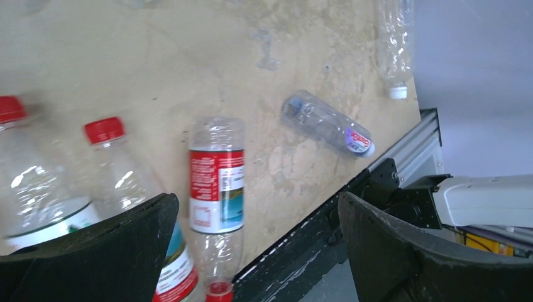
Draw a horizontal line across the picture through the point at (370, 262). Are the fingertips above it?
yes
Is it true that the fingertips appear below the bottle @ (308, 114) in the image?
yes
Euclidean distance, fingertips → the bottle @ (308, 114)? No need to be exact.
11 inches
